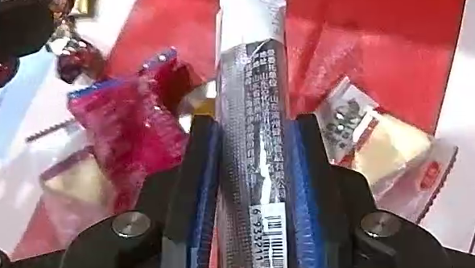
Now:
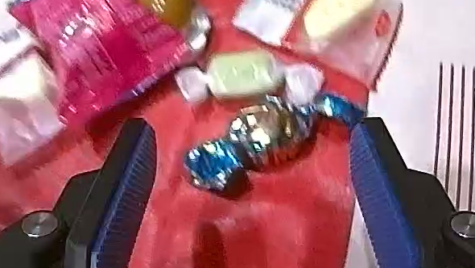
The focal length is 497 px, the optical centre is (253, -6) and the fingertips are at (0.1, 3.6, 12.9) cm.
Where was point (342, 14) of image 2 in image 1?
[390, 162]
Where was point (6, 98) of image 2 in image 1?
[63, 192]
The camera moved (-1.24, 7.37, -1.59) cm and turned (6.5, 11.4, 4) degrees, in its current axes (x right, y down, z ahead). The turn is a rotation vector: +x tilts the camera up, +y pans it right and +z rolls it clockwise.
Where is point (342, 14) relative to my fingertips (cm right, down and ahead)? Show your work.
Match in image 1: (390, 162)
Lens distortion: noticeable, but triangulation still works here
With the camera's turn undone = (390, 162) rotated by (-6.5, -11.4, -4) degrees = (305, 213)
Parallax in y = 213 - 14 = 199 px
Pixels from centre = 213 - (-6) = 219 px
Depth = (focal length * move down - pixels from centre * move ahead) / parallax = (497 * 7.37 - 219 * (-1.59)) / 199 = (3662.89 - (-348.21)) / 199 = 4011.1 / 199 = 20.2 cm
Right of the camera = (x - centre x) * depth / focal length = (342 - 253) * 20.2 / 497 = 3.6 cm
Down from the camera = (y - centre y) * depth / focal length = (14 - (-6)) * 20.2 / 497 = 0.8 cm
Offset = (right, down, depth) - fingertips = (3.6, 0.8, 20.2) - (0.1, 3.6, 12.9) = (3.5, -2.8, 7.3) cm
Between the fingers? no
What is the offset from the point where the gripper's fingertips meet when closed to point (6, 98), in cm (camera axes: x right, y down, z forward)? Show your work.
Match in image 1: (63, 192)
Lens distortion: too large to triangulate
Depth: about 18.2 cm
Right of the camera: about -10.1 cm
Down from the camera: about 4.2 cm
Offset = (right, down, depth) - fingertips = (-10.1, 4.2, 18.2) - (0.1, 3.6, 12.9) = (-10.2, 0.6, 5.3) cm
Between the fingers? no
